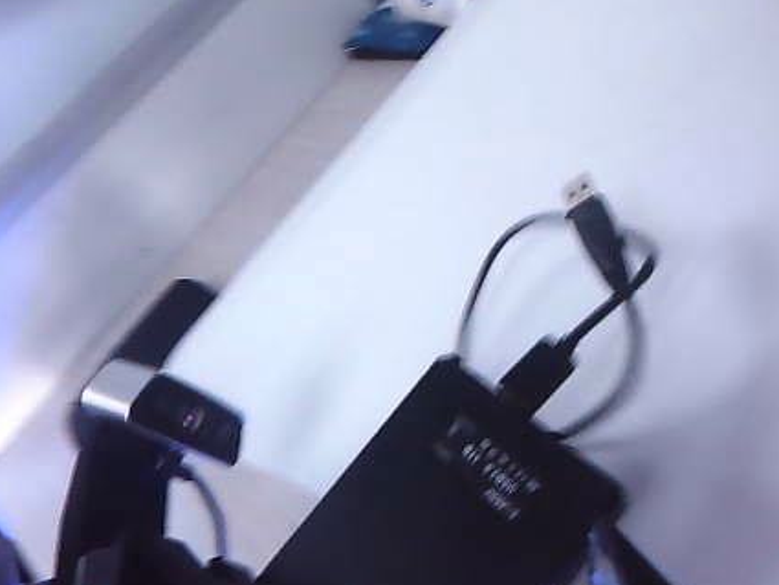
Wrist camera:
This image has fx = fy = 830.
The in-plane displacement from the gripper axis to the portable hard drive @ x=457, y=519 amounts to 0.030 meters to the right and 0.142 meters down.
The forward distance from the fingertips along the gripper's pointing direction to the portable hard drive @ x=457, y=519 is 0.116 meters.
